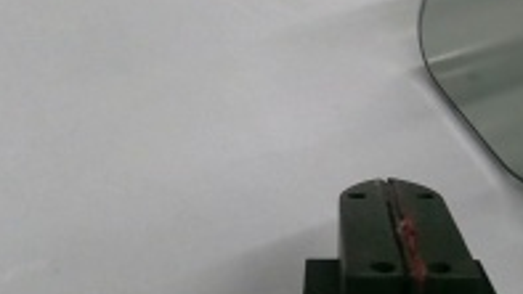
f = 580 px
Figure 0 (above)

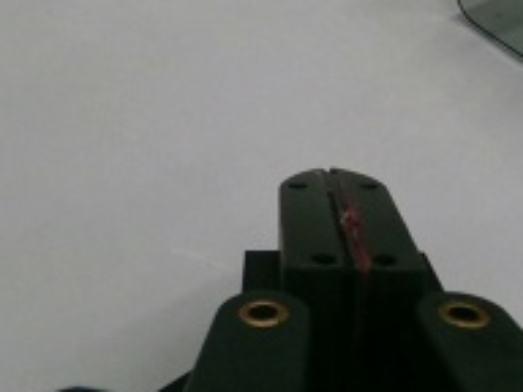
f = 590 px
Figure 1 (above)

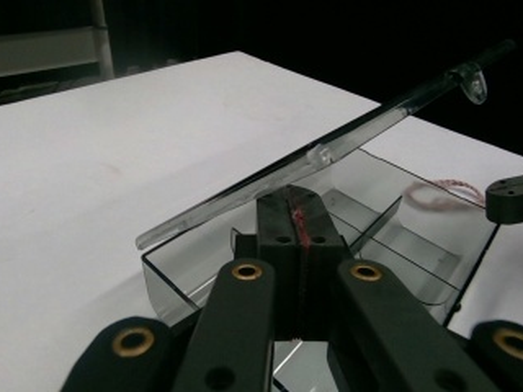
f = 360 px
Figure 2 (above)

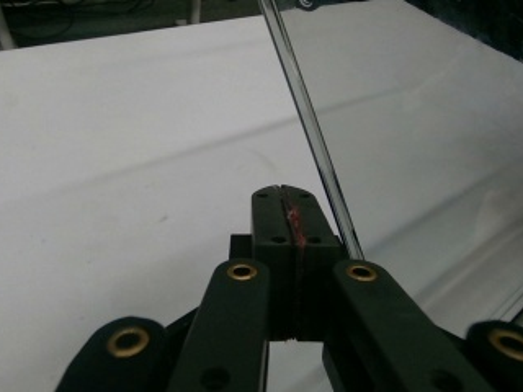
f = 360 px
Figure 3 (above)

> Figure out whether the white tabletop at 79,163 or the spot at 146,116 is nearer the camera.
Of the spot at 146,116 and the white tabletop at 79,163, nearest the camera position is the white tabletop at 79,163.
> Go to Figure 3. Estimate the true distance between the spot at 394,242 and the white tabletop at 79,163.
As the crow flies, the spot at 394,242 to the white tabletop at 79,163 is 168 mm.
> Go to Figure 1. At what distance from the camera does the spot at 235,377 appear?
Measured from the camera, the spot at 235,377 is 61 mm away.
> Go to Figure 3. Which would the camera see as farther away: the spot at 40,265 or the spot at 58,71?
As for the spot at 40,265 and the spot at 58,71, the farther away is the spot at 58,71.
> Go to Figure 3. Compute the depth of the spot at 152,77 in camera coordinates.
The spot at 152,77 sits 241 mm from the camera.
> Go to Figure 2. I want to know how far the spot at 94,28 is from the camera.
The distance between the lens and the spot at 94,28 is 1522 mm.
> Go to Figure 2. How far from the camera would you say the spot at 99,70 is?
The distance between the lens and the spot at 99,70 is 1652 mm.
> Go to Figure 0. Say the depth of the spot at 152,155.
The camera is separated from the spot at 152,155 by 143 mm.
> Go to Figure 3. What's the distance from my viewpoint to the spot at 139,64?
From the lens, the spot at 139,64 is about 249 mm away.
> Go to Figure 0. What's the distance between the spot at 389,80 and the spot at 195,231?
The vector from the spot at 389,80 to the spot at 195,231 has a length of 70 mm.
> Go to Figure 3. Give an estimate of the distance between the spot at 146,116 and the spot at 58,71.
The spot at 146,116 and the spot at 58,71 sit about 74 mm from each other.
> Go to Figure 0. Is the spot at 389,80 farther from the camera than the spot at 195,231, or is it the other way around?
Of the spot at 389,80 and the spot at 195,231, the one farther from the camera is the spot at 389,80.
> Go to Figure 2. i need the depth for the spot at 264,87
Along the camera's viewing axis, the spot at 264,87 is 466 mm out.
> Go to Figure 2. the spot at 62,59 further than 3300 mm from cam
no
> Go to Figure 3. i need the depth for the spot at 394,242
The distance from the camera to the spot at 394,242 is 184 mm.
